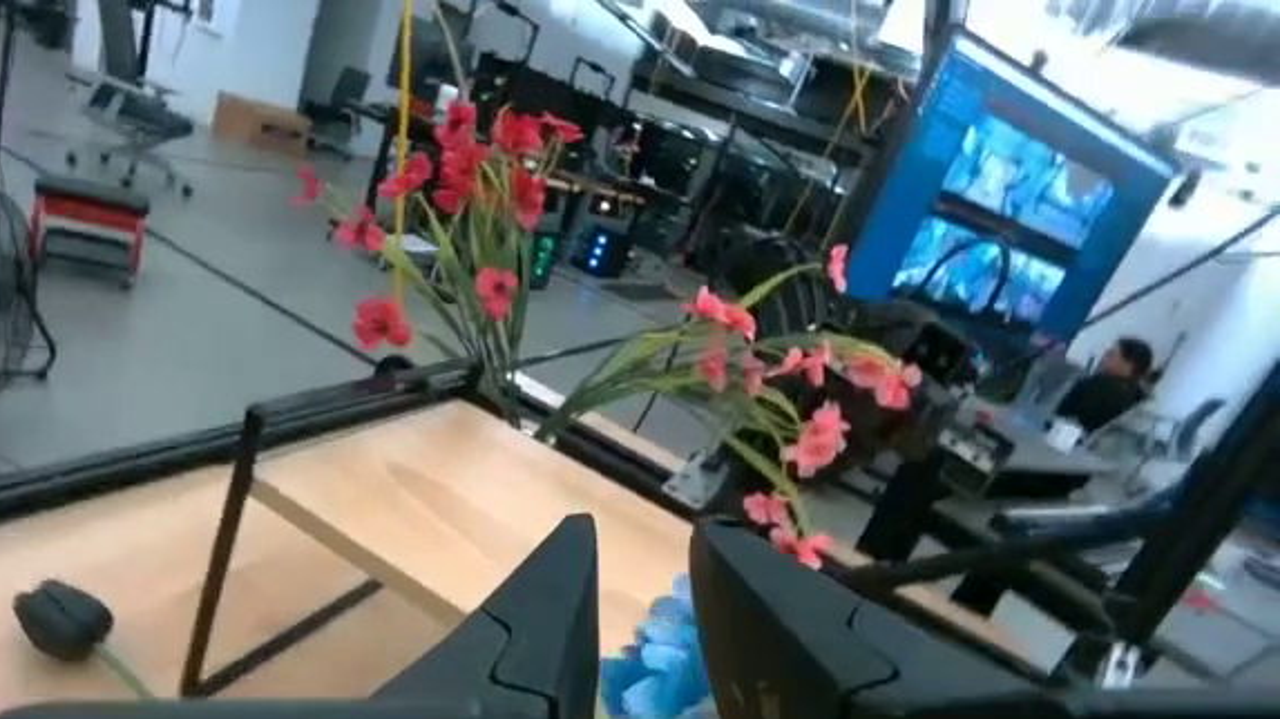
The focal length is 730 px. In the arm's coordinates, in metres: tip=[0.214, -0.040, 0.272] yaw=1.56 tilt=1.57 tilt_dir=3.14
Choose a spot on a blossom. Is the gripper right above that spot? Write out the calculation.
Blossom: at (378, 324)
Spot straight below the gripper: below the picture
Offset right in the picture ≈ -0.102 m
Offset up in the picture ≈ 0.330 m
Picture right, in the arm's axes = (cos(yaw), sin(yaw)) = (cos(1.56), sin(1.56)) = (0.011, 1.000)
Picture up, in the arm's axes = (-sin(yaw), cos(yaw)) = (-1.000, 0.011)
Move = offset right × picture right + offset up × picture up = -0.102 × (0.011, 1.000) + 0.330 × (-1.000, 0.011) = (-0.331, -0.098) m
Goal = tip + move = (0.214, -0.040) + (-0.331, -0.098) = (-0.117, -0.138) m
Length of the move = √((-0.331)² + (-0.098)²) = 0.345 m
Lined up (within 0.02 m)? 0.345 ≥ 0.02, so no
